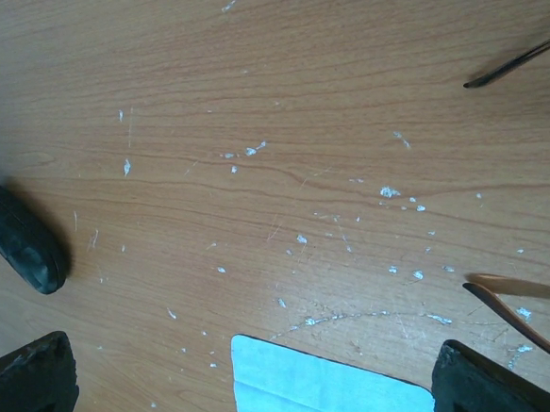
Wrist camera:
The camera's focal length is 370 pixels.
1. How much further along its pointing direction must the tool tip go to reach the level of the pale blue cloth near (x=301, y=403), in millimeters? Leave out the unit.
93
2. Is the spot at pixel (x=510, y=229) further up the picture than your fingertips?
yes
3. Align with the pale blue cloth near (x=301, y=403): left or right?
right
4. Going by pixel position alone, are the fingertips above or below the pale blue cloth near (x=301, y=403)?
above
